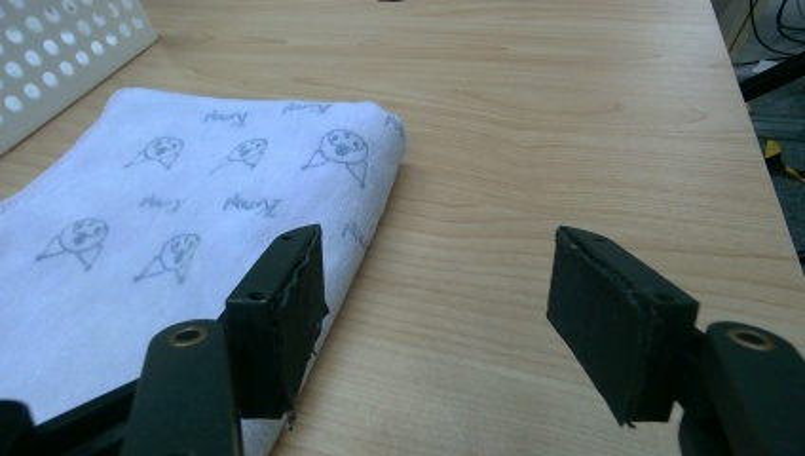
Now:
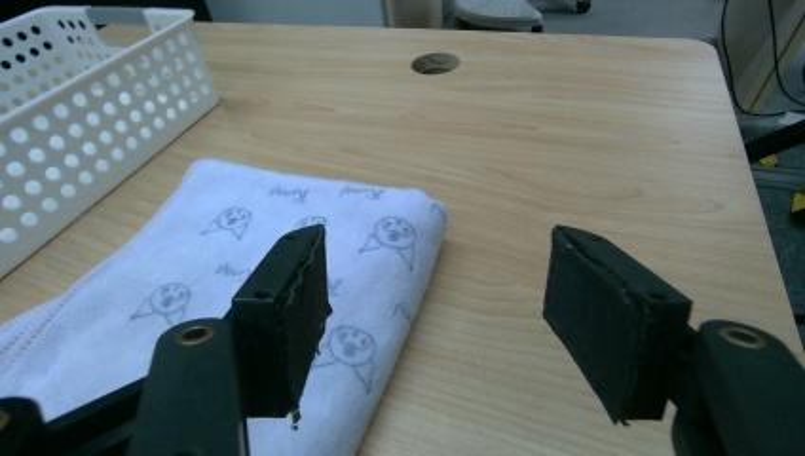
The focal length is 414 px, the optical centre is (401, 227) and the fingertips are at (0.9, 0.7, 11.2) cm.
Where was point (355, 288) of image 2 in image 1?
[296, 208]
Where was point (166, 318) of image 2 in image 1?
[78, 256]
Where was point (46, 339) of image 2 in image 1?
out of view
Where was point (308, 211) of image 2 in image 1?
[248, 135]
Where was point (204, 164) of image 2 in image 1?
[129, 92]
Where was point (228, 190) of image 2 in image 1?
[157, 119]
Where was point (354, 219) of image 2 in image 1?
[297, 136]
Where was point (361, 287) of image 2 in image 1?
[304, 207]
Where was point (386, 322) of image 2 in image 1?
[333, 243]
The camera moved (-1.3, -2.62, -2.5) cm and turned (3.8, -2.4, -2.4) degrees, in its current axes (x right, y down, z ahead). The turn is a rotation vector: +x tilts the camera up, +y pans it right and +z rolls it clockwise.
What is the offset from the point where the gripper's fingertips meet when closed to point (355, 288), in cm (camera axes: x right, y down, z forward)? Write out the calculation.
Match in image 1: (296, 208)
Lens distortion: small
Corrected for the turn = (296, 208) rotated by (-3.8, 2.4, 2.4) degrees = (315, 232)
Shift in y = 232 - 288 = -56 px
Pixels from centre = 232 - 227 = 5 px
Depth = (focal length × move down - pixels from centre × move ahead) / shift = (414 × (-2.62) - 5 × (-2.5)) / (-56) = (-1084.68 - (-12.5)) / (-56) = -1072.18 / (-56) = 19.1 cm
Right of the camera = (x - centre x) × depth / focal length = (355 - 401) × 19.1 / 414 = -2.1 cm
Down from the camera = (y - centre y) × depth / focal length = (288 - 227) × 19.1 / 414 = 2.8 cm
Offset = (right, down, depth) - fingertips = (-2.1, 2.8, 19.1) - (0.9, 0.7, 11.2) = (-3.0, 2.1, 7.9) cm
If I closed now, would that point be between the fingertips? no
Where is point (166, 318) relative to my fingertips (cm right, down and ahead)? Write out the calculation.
Match in image 1: (78, 256)
Lens distortion: small
Corrected for the turn = (78, 256) rotated by (-3.8, 2.4, 2.4) degrees = (102, 270)
Shift in x = 102 - 166 = -64 px
Pixels from centre = 102 - 401 = -299 px
Depth = (focal length × move right - pixels from centre × move ahead) / shift = (414 × (-1.3) - (-299) × (-2.5)) / (-64) = (-538.2 - 747.5) / (-64) = -1285.7 / (-64) = 20.1 cm
Right of the camera = (x - centre x) × depth / focal length = (166 - 401) × 20.1 / 414 = -11.4 cm
Down from the camera = (y - centre y) × depth / focal length = (318 - 227) × 20.1 / 414 = 4.4 cm
Offset = (right, down, depth) - fingertips = (-11.4, 4.4, 20.1) - (0.9, 0.7, 11.2) = (-12.3, 3.7, 8.9) cm
If I closed now, would that point be between the fingertips? no
